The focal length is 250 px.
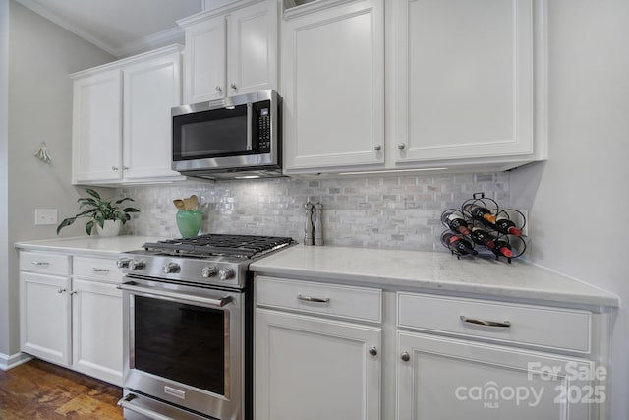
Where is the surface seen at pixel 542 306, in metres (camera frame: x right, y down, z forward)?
(0.77, 0.32, 0.86)

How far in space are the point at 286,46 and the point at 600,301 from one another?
1.79 m

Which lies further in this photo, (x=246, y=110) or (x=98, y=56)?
(x=98, y=56)

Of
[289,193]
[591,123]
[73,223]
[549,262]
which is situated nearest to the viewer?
[591,123]

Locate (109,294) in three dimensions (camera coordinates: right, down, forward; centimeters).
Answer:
(-129, 53, 160)

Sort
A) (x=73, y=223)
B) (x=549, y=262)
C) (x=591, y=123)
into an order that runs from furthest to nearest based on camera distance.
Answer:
1. (x=73, y=223)
2. (x=549, y=262)
3. (x=591, y=123)

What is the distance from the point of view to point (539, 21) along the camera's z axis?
1.09 meters

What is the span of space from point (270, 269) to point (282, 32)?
1.38m

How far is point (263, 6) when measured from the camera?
61.1 inches

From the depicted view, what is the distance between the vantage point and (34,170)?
2.03m

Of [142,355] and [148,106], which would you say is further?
[148,106]

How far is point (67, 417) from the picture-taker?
4.75 ft

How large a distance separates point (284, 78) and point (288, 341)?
4.74ft

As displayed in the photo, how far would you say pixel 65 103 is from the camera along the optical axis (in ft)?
7.23

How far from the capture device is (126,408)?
4.71 feet

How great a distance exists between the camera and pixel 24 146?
1.97 metres

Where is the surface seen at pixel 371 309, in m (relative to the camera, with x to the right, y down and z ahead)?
(0.24, 0.41, 1.04)

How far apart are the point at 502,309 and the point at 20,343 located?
3.14m

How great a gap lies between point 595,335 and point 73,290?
2.69 meters

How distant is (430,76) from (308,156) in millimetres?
737

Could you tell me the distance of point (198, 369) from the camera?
4.25ft

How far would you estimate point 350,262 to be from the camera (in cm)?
127

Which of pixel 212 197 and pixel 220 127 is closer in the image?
pixel 220 127
